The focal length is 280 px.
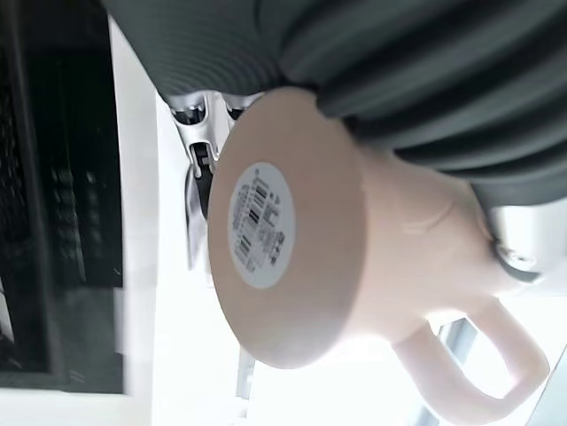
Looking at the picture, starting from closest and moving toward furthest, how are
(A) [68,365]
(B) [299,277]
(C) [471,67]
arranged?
(C) [471,67], (B) [299,277], (A) [68,365]

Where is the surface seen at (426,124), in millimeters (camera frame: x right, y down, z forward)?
(29, -21, 57)

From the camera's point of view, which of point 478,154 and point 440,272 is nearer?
point 478,154

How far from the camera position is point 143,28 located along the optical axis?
0.07 m

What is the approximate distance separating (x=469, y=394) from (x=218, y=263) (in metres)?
0.09

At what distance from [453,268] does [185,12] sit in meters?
0.10

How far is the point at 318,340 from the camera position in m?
0.07

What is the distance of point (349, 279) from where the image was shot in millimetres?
69

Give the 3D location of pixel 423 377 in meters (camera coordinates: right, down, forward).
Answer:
(0.041, 0.046, 0.083)

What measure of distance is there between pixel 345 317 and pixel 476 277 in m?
0.05

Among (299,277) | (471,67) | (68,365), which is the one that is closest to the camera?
(471,67)

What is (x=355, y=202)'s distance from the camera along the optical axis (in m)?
0.07

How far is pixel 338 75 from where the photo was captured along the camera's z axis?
60mm

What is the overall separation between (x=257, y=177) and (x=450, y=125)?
55 mm

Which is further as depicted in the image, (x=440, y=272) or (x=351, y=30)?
(x=440, y=272)

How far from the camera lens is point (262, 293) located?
92 mm

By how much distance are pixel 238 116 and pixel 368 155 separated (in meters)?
0.06

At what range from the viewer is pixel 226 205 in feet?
0.34

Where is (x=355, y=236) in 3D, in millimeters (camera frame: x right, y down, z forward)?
(17, 2, 67)

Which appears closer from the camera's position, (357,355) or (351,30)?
(351,30)

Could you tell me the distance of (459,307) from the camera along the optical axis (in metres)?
0.09

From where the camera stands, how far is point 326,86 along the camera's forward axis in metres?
0.06
